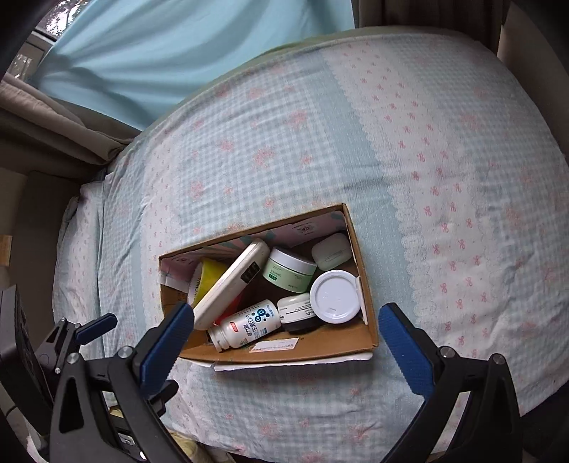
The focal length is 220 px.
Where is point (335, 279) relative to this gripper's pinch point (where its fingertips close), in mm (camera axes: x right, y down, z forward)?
(70, 9, 148)

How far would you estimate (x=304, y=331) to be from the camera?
0.29 m

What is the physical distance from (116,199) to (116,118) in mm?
374

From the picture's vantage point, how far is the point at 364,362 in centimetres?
27.5

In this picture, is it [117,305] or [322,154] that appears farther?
[117,305]

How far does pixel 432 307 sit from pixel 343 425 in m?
0.23

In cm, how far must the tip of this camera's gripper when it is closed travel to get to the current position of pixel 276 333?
21.3

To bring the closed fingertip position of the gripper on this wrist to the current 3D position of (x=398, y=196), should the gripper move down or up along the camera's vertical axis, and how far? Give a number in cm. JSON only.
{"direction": "up", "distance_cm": 10.9}

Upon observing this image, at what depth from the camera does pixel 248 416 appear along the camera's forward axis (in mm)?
297

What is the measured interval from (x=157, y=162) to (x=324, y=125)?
0.48 meters

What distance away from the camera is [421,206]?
281mm

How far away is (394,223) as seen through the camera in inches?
11.67

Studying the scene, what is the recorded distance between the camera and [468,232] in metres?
0.24

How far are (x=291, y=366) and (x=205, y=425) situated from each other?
26.2cm

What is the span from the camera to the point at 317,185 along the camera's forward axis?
35.3 centimetres

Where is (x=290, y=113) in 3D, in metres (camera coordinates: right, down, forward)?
(0.020, -0.270, 0.400)

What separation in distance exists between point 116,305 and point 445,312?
2.545 feet

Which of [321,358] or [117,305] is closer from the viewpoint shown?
[321,358]

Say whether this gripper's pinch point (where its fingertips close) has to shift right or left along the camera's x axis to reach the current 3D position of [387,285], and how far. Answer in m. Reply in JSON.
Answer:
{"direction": "right", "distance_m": 0.152}

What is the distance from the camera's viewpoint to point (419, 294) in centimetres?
26.5

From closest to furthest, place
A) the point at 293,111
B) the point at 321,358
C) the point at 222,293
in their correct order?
the point at 321,358 < the point at 222,293 < the point at 293,111

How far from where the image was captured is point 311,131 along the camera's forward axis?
14.74 inches

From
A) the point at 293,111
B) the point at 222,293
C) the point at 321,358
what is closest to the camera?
the point at 321,358

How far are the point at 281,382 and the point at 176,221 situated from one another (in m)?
0.40

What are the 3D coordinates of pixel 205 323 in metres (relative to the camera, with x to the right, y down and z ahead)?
(-0.108, 0.113, 0.289)

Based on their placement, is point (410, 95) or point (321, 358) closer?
point (321, 358)

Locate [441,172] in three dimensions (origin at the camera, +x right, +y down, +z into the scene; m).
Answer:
(0.259, -0.115, 0.271)
